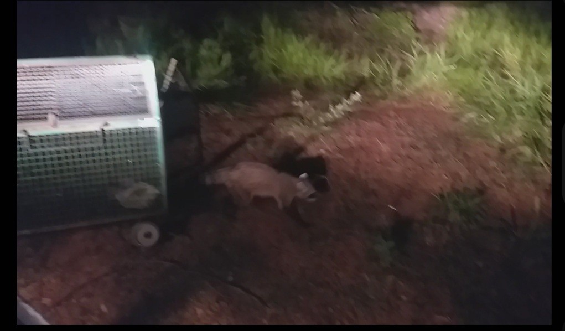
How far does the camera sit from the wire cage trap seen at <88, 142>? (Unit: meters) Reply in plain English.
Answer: From the lens, the wire cage trap seen at <88, 142> is about 3.61 m away.
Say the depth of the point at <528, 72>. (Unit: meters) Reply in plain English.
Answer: The z-distance from the camera to the point at <528, 72> is 3.79 m.
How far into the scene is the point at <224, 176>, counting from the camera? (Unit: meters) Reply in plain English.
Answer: In this image, the depth of the point at <224, 176> is roughly 3.70 m.
